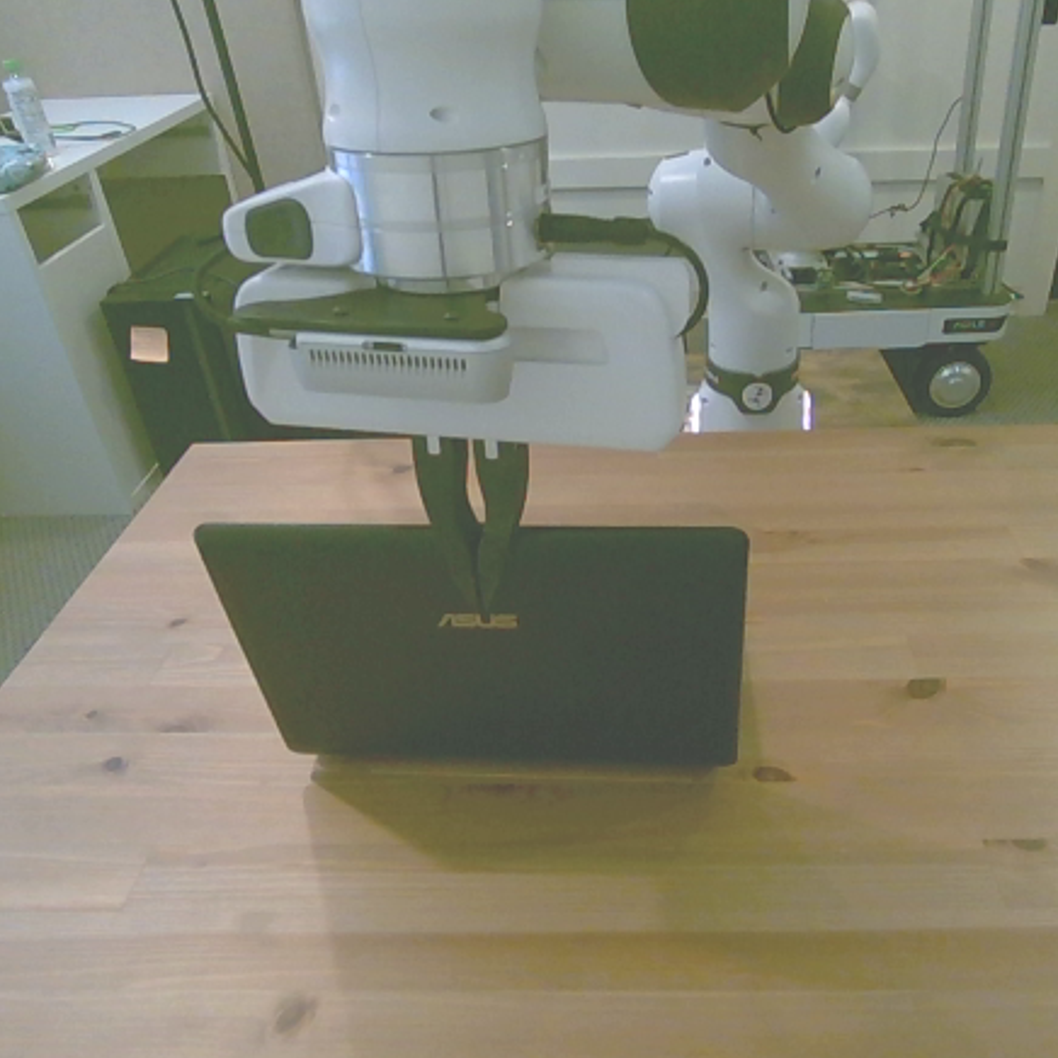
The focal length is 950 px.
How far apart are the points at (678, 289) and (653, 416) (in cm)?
5.2
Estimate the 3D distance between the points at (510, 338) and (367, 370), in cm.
6.8
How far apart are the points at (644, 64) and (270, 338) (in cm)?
19.6
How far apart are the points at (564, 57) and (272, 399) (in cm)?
19.5
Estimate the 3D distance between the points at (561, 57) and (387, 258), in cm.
11.6
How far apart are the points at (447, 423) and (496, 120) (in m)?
0.13
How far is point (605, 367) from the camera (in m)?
0.39
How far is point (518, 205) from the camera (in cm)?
36.1
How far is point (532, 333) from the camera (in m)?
0.39
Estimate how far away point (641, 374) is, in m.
0.39
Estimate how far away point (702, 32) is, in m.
0.36
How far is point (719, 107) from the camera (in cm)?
40.0
